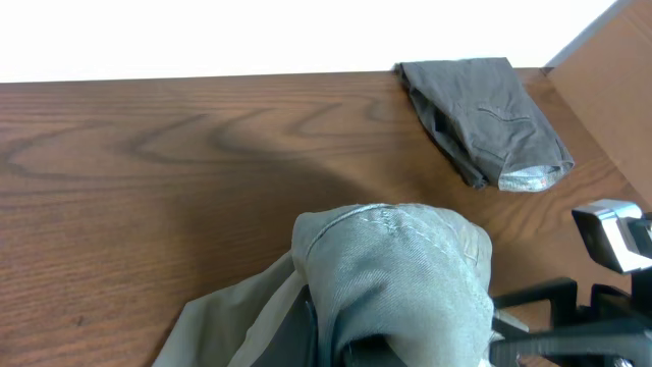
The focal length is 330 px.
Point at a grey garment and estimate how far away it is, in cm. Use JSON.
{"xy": [485, 122], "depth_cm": 52.2}
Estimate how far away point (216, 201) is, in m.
0.375
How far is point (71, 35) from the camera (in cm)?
34.3
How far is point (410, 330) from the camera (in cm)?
7.5
